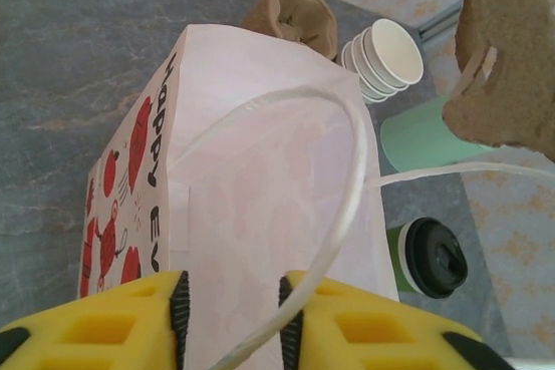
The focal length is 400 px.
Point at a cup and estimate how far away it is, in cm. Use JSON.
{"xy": [427, 256], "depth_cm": 43.0}
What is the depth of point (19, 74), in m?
0.40
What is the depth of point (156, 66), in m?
0.48
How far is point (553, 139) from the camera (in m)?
0.10
